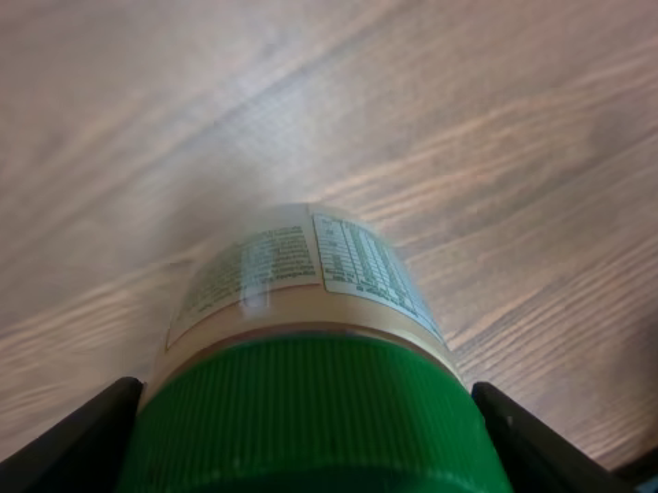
- Estimate, in the real 3D scene, the distance from point (267, 45) to point (185, 455).
- 34 cm
- Find the distance between point (267, 45) and the camera.
- 35 cm
- Which one is less deep in the scene, point (110, 211) or point (185, 455)?
- Point (185, 455)
- Say the depth of point (0, 19).
- 31 cm
